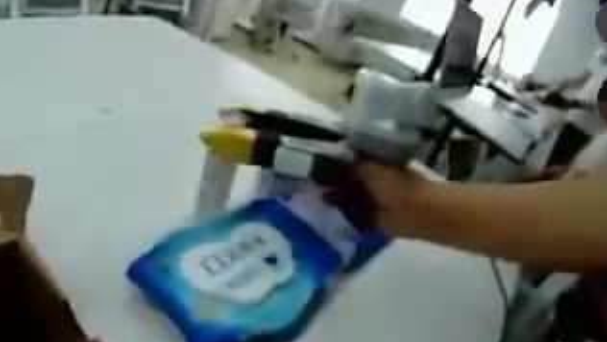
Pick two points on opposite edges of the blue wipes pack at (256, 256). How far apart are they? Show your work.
Physical size ≈ 12.2 cm
Edge pixels: (223, 216), (308, 318)
Size in pixels = sqrt((308 - 223)^2 + (318 - 216)^2) = 133 px
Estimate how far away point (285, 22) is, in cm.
455.8
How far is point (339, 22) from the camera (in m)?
4.628
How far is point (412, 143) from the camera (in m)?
0.337
